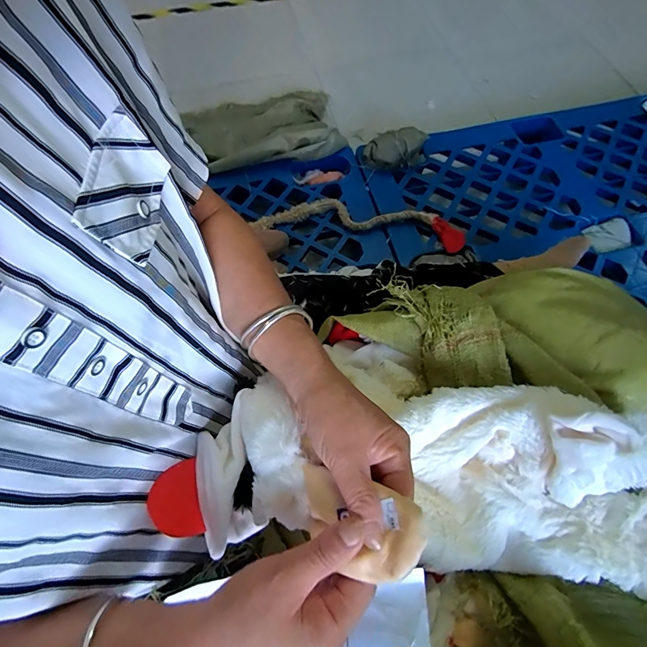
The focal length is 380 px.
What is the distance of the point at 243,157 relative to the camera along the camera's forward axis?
3.744 ft

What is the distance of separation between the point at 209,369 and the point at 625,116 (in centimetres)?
157.4

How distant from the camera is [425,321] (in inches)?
18.88

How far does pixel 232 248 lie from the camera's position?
36.0cm

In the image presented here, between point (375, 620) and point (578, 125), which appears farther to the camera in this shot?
point (578, 125)

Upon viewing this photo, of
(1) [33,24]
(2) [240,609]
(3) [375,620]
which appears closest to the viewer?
(1) [33,24]

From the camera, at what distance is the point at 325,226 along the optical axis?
42.18 inches

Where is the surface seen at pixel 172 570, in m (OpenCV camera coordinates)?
(-0.138, 0.226, 0.348)

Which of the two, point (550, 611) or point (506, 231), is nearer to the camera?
point (550, 611)

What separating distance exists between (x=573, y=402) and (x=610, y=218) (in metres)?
0.934

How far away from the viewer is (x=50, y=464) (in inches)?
8.29

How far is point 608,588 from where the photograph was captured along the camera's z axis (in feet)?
1.418

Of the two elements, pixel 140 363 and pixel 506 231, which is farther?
pixel 506 231

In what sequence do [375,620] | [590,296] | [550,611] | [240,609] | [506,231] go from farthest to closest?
[506,231], [590,296], [550,611], [375,620], [240,609]

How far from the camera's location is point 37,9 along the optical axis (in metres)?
0.185

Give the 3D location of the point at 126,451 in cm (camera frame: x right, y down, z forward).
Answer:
(-13.6, 8.9, 26.3)

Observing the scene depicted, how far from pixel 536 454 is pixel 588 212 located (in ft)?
3.221

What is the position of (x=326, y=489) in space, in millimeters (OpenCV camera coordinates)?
(2, 120, 275)

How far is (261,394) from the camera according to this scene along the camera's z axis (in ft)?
1.125

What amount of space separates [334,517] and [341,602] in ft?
0.160

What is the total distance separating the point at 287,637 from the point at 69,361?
204 mm

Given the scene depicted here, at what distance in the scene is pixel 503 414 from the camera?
394 mm

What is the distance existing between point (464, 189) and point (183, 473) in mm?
1099
